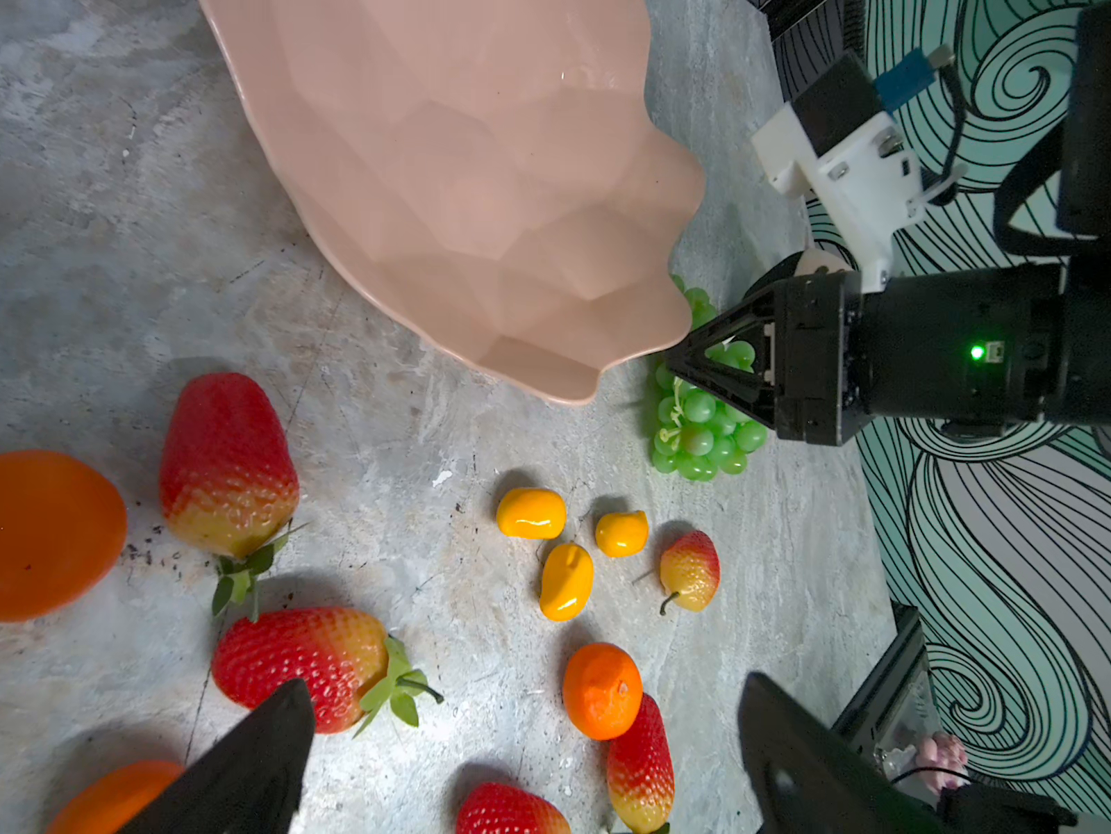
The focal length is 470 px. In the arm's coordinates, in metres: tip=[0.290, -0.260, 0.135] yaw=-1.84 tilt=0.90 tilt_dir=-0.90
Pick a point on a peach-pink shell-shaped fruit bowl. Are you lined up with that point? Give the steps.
Peach-pink shell-shaped fruit bowl: pixel (484, 180)
Going straight down, the gripper lands at: (367, 620)
Offset right in the picture ≈ 0.054 m
Offset up in the picture ≈ 0.210 m
Picture right, in the arm's axes = (cos(yaw), sin(yaw)) = (cos(-1.84), sin(-1.84)) = (-0.266, -0.964)
Picture up, in the arm's axes = (-sin(yaw), cos(yaw)) = (0.964, -0.266)
Move = offset right × picture right + offset up × picture up = 0.054 × (-0.266, -0.964) + 0.210 × (0.964, -0.266) = (0.188, -0.108) m
Target = tip + move = (0.290, -0.260) + (0.188, -0.108) = (0.478, -0.368) m
Distance to move = √(0.188² + (-0.108)²) = 0.217 m
Lined up (within 0.02 m)? 0.217 ≥ 0.02, so no
